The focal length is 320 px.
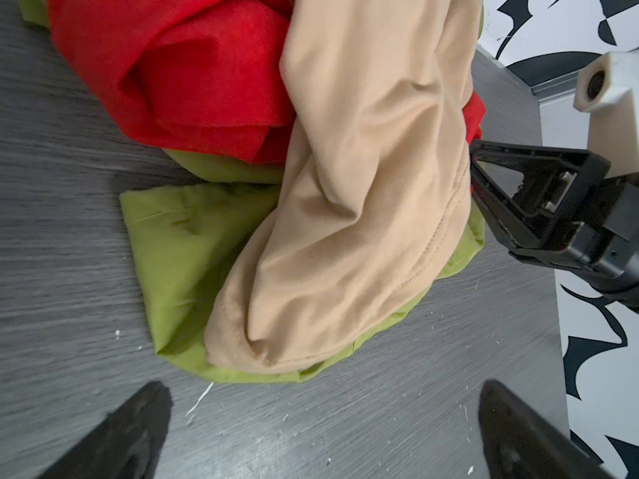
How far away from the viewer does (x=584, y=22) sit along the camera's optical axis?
474mm

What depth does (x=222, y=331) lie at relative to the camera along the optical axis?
144mm

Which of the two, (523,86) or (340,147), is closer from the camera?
(340,147)

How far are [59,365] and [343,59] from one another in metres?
0.169

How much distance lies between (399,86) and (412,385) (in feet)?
0.890

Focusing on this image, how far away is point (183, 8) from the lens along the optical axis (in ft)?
0.294

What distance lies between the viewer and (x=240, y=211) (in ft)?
0.543

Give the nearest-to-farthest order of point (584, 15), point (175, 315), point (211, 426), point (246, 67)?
point (246, 67) < point (175, 315) < point (211, 426) < point (584, 15)

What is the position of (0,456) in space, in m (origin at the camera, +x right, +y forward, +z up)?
(-0.126, 0.129, -0.080)

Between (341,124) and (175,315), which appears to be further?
(175,315)

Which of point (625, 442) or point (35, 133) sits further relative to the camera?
point (625, 442)

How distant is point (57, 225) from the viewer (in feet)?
0.466

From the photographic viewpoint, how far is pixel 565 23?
47.1cm

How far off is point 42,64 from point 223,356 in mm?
148

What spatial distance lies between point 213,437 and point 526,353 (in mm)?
514

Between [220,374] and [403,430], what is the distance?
0.685ft

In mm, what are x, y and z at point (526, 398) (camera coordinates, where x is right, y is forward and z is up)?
(317, 507, -226)

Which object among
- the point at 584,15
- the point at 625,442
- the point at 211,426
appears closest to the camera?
the point at 211,426

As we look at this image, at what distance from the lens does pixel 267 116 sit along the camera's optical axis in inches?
4.60

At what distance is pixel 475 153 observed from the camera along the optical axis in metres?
0.231

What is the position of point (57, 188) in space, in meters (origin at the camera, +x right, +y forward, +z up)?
(-0.119, 0.142, 0.022)

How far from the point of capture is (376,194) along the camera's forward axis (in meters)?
0.137

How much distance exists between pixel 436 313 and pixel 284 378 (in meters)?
0.209
